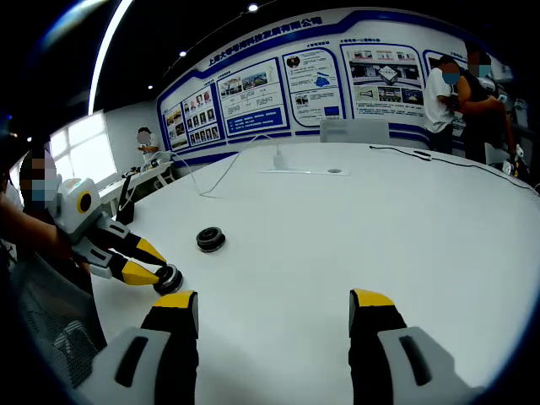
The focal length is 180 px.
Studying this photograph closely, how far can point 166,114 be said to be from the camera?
3088mm

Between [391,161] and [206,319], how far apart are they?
0.67 m

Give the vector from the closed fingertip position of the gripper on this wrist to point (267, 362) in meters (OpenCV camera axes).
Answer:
(-0.008, 0.057, -0.024)

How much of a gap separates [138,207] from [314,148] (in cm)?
82.0

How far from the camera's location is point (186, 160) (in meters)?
3.45

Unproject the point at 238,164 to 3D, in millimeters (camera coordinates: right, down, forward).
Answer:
(-156, -202, 767)

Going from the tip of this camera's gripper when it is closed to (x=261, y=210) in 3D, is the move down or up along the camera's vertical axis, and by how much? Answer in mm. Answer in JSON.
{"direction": "up", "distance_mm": 60}

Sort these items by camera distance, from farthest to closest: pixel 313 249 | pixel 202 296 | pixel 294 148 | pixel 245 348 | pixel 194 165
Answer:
pixel 194 165
pixel 294 148
pixel 313 249
pixel 202 296
pixel 245 348

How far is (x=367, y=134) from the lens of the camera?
0.86 m

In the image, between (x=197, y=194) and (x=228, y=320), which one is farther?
(x=197, y=194)

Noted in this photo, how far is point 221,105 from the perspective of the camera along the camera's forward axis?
2427 millimetres

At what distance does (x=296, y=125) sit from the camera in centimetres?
209.5

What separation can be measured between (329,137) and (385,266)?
0.99 meters

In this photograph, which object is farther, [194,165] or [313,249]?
[194,165]

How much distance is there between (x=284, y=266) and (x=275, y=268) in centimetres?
1.1

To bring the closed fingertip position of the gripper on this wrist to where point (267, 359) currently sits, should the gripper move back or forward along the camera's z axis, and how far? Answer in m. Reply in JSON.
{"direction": "back", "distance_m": 0.022}

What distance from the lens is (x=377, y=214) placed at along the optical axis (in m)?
0.26

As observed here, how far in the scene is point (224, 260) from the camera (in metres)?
0.22

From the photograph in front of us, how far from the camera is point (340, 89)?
1586mm

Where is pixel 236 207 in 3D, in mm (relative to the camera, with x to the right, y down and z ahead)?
(-76, -3, 366)

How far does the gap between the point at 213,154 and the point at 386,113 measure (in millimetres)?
2829

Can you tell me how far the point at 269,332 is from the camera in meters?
0.13

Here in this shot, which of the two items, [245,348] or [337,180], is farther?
[337,180]

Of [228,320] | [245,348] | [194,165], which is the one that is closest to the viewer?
[245,348]

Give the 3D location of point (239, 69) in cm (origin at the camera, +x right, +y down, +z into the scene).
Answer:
(-49.5, -202.7, 196.8)

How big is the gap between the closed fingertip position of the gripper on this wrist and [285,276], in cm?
6.1

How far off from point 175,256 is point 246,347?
18.6cm
